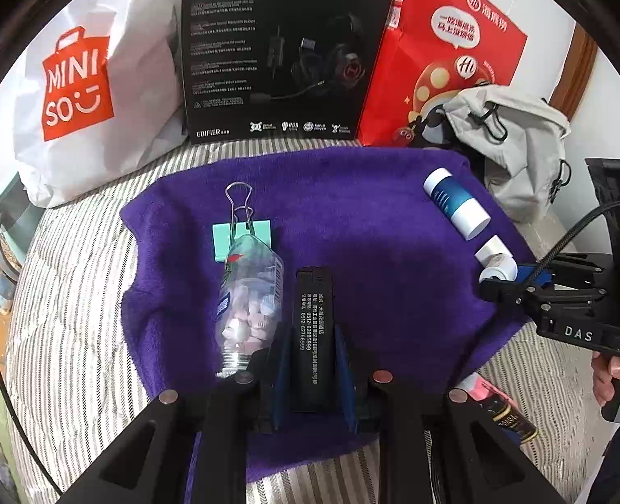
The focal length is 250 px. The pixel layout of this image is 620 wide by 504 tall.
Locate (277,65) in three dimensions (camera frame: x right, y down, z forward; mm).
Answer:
(-34, -195, 206)

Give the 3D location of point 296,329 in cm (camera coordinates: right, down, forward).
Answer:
(-0.7, 3.7, 11.5)

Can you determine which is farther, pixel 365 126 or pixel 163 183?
pixel 365 126

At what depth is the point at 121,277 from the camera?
0.159 m

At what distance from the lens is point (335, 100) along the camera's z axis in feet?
0.833

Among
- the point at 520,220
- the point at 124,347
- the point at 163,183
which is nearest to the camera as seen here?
the point at 124,347

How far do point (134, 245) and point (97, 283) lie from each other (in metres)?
0.048

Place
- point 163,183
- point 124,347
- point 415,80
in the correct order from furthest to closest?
point 415,80 > point 163,183 > point 124,347

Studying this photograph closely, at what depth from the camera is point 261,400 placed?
0.219ft

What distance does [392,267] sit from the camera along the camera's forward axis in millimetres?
188

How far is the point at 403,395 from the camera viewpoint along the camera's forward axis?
0.214 ft

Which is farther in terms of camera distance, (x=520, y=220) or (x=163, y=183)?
(x=520, y=220)

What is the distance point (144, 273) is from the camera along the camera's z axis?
0.123 meters

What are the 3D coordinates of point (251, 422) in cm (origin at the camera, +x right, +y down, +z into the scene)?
(-1.8, 5.0, 6.0)

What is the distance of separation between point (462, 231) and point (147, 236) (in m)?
0.268

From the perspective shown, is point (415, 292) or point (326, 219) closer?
point (415, 292)

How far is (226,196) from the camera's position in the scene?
193 millimetres

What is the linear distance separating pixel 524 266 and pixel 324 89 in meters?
0.271

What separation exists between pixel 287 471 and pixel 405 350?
0.357 feet

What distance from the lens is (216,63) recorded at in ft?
0.619

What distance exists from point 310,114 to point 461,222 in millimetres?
205

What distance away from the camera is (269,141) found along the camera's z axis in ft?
0.921

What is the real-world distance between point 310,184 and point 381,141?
0.142 meters
